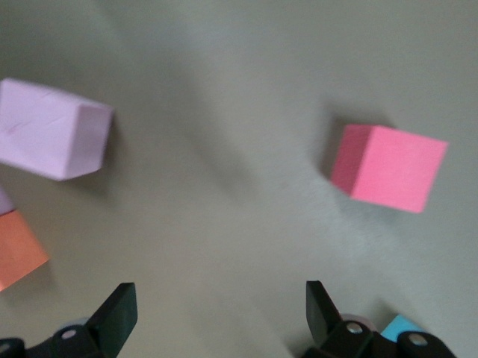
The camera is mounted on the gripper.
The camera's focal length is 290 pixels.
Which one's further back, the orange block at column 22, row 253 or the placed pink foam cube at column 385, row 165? the orange block
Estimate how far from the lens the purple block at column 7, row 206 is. 28.7 centimetres
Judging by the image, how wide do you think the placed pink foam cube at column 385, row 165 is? 8.1 centimetres
